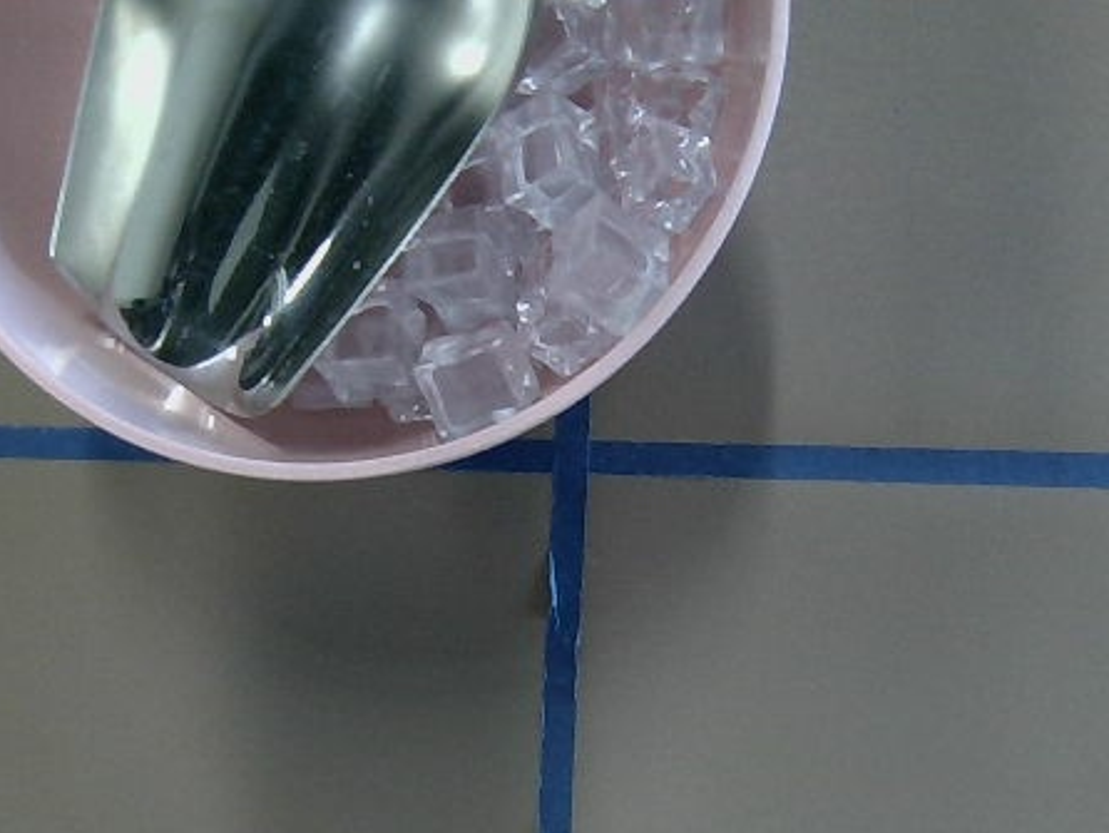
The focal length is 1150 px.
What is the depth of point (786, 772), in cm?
33.2
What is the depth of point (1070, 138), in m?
0.328
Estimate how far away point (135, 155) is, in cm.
27.1
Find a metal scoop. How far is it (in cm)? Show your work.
Pixel: (269, 140)
Edges: (72, 136), (424, 215)
Size in pixels = √((424 - 72)² + (215 - 136)²) = 361 px
Real size ≈ 8.7 cm
Depth = focal length × real size / size in pixels = 1150 × 8.7 / 361 = 27.7 cm
